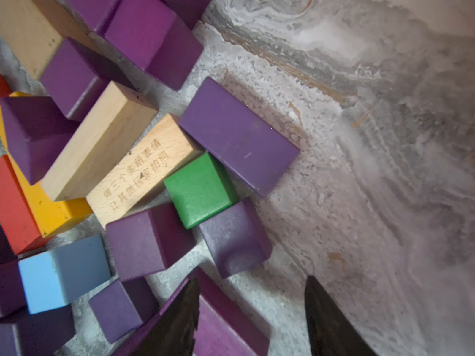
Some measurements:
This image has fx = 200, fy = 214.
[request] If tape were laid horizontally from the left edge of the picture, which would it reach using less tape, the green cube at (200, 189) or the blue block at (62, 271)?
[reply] the blue block
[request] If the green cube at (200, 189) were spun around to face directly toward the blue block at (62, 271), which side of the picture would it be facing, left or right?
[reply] left
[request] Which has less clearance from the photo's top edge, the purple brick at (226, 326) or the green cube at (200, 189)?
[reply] the green cube
